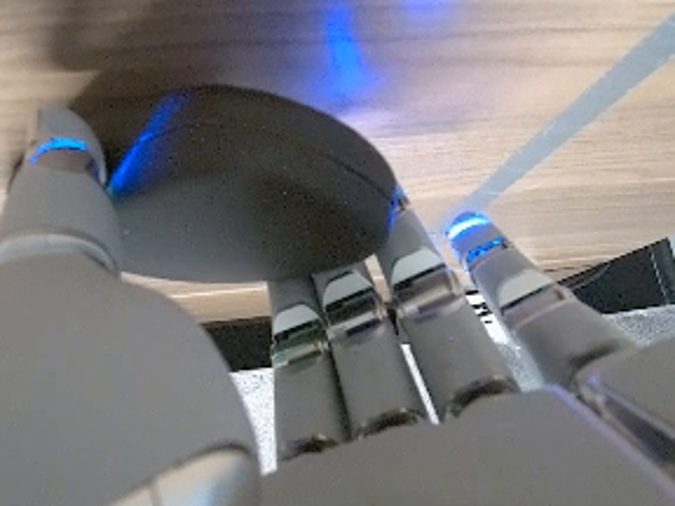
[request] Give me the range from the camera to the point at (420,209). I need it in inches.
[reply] 12
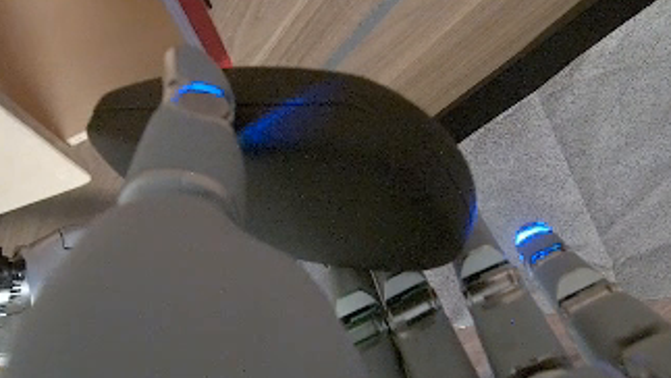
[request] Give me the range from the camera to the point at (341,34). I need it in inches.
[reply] 17
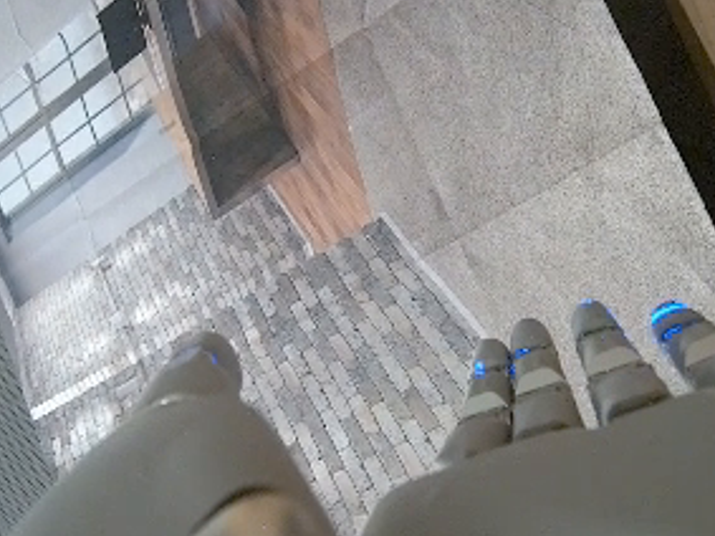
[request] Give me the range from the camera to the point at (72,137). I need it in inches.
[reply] 28
